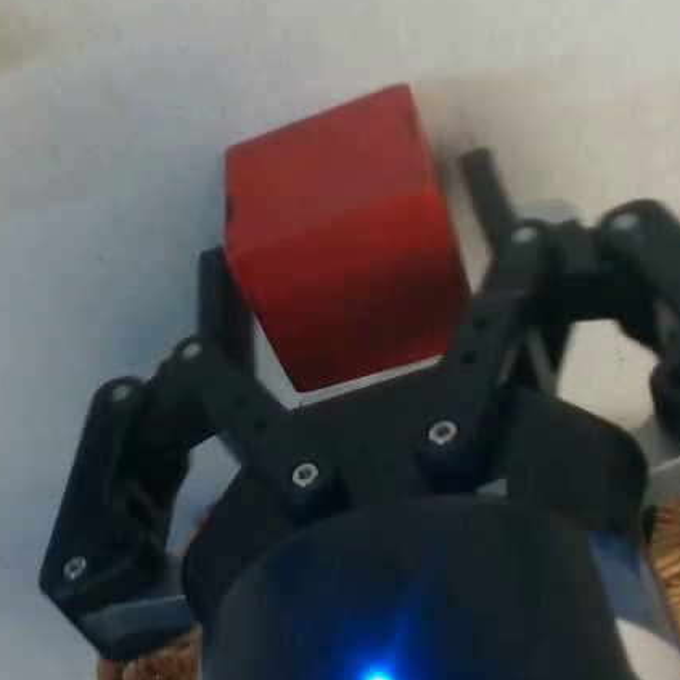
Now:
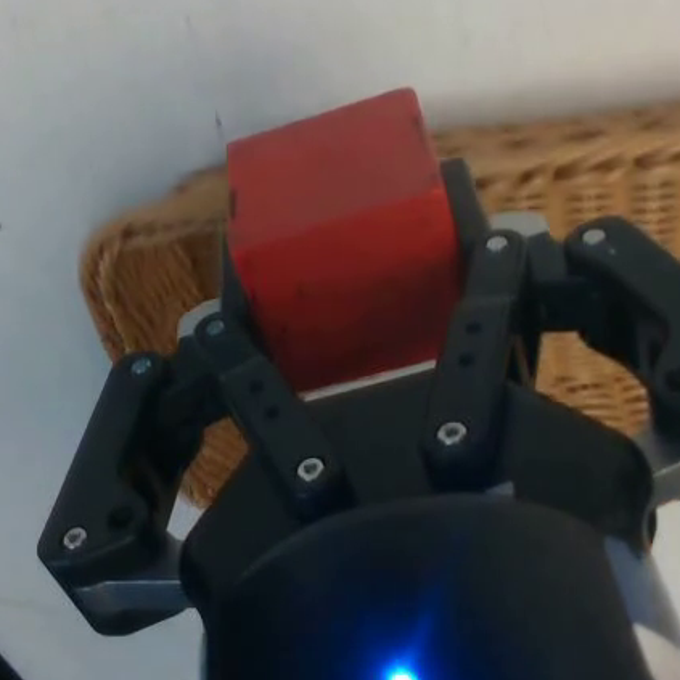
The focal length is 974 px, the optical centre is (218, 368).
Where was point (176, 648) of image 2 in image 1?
out of view
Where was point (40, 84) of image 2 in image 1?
[39, 439]
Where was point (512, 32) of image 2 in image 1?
[581, 374]
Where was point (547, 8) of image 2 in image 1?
[622, 352]
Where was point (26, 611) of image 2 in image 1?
out of view
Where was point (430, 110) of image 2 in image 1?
hidden
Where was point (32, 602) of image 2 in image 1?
out of view
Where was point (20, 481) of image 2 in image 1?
out of view
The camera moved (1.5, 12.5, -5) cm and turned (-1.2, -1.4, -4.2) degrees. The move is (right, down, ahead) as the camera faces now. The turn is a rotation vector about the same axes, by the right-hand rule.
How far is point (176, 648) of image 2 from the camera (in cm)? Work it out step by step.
In image 1: out of view, so can't triangulate
Depth by eye ~ 67.9 cm
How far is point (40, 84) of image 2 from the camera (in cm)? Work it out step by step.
In image 1: (39, 439)
Lens distortion: small
Without the rotation = (39, 439) rotated by (1.2, 1.4, 4.2) degrees = (60, 406)
Parallax in y = 406 - 84 = 322 px
Pixels from centre = 406 - 368 = 38 px
Depth = (focal length * move down - pixels from centre * move ahead) / parallax = (974 * 12.5 - 38 * (-5)) / 322 = (12175 - (-190)) / 322 = 12365 / 322 = 38.4 cm
